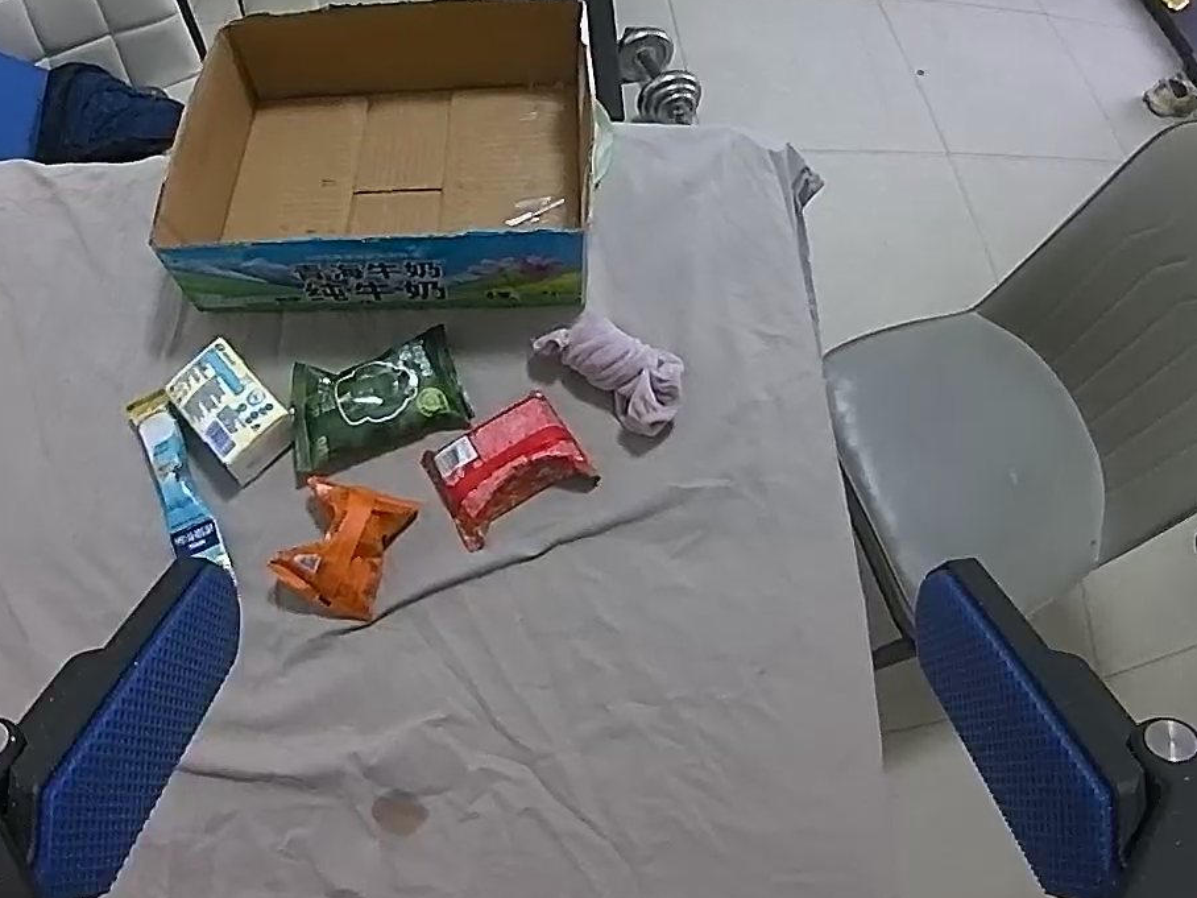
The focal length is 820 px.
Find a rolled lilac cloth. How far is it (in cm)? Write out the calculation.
Location: (617, 376)
Edges: (563, 326), (678, 413)
Apparent size = √((678 - 563)² + (413 - 326)²) = 144 px
True size ≈ 11.0 cm
Depth = focal length × true size / apparent size = 820 × 11.0 / 144 = 62.6 cm
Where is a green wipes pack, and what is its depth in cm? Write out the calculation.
Location: (380, 413)
Edges: (292, 423), (459, 379)
Apparent size = √((459 - 292)² + (423 - 379)²) = 173 px
True size ≈ 13.2 cm
Depth = focal length × true size / apparent size = 820 × 13.2 / 173 = 62.6 cm
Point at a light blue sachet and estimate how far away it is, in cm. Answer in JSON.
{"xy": [178, 479], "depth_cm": 56.0}
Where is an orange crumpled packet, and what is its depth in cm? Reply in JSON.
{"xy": [343, 545], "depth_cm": 52.6}
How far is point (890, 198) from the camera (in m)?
1.63
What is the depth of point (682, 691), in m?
0.51
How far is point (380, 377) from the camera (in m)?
0.60
